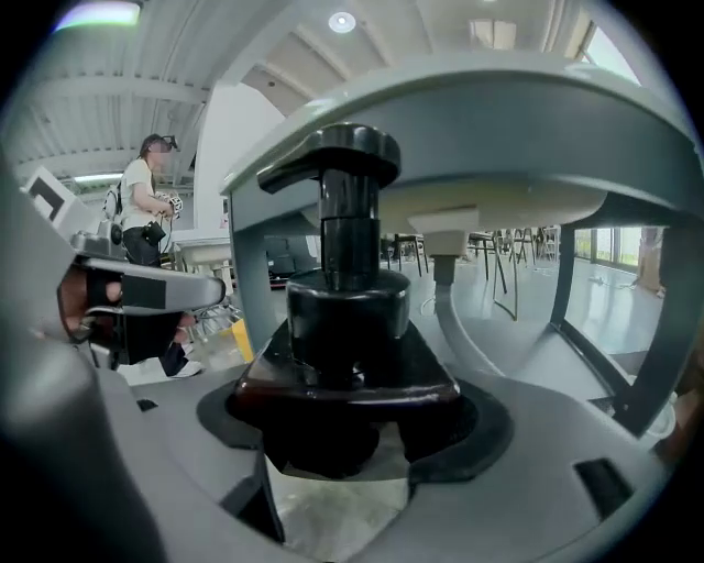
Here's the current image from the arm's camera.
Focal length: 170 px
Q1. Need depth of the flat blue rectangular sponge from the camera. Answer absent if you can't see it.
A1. absent

